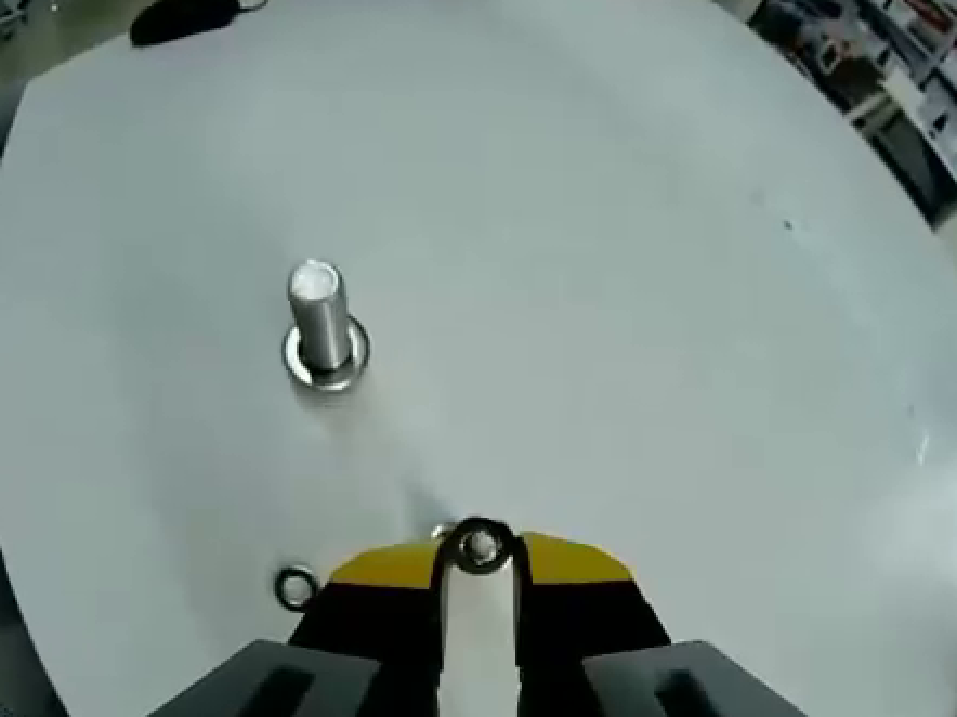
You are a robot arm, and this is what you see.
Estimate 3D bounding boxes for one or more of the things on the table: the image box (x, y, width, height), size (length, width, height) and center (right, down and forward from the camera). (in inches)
1. silver metal bolt: [284, 260, 86, 132]; [1.4, 1.0, 2.7]; [-2.3, -0.3, 6.4] in

